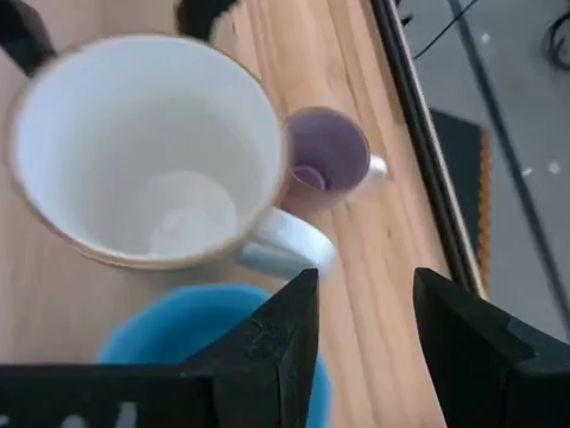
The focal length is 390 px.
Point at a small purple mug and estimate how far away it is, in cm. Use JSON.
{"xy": [335, 165], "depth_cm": 41.2}
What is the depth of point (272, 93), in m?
0.468
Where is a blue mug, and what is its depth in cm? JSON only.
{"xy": [198, 310], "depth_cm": 16.6}
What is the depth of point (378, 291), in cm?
43.0
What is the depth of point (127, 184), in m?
0.155
